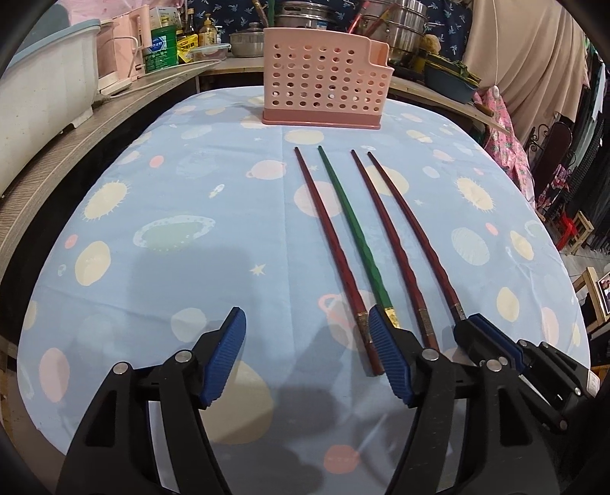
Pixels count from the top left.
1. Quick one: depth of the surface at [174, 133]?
From where the picture was taken, the surface at [174, 133] is about 28.0cm away.
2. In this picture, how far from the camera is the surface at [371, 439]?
By my estimate, the surface at [371, 439] is 9.2cm from the camera.
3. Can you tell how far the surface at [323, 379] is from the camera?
Along the camera's viewing axis, the surface at [323, 379] is 11.5cm out.
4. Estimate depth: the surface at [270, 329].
Relative to the camera, the surface at [270, 329] sits at a depth of 13.2cm.
